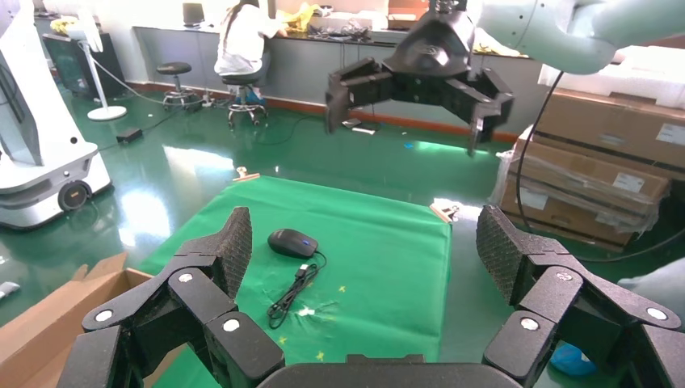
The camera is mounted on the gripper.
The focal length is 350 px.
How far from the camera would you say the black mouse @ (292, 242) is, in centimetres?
Maybe 74.6 centimetres.
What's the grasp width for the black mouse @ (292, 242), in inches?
Roughly 2.2 inches.
